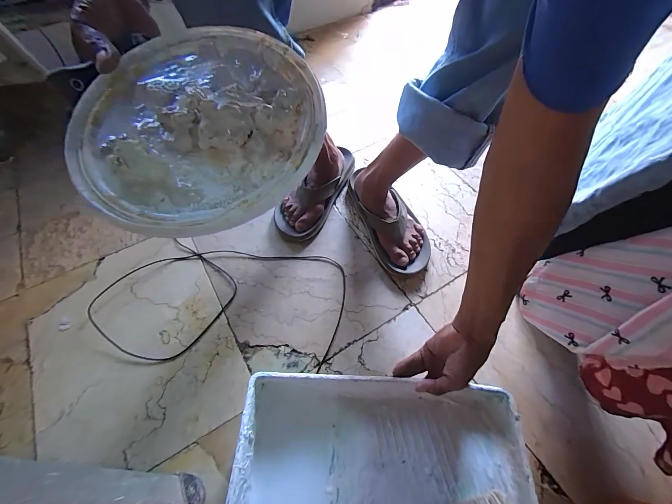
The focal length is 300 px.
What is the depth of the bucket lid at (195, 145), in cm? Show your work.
Edge pixels: (65, 135), (325, 135)
Real size ≈ 18.2 cm
Apparent size = 325 - 65 = 260 px
Distance = focal length · real size / apparent size = 300 · 18.2 / 260 = 21.0 cm
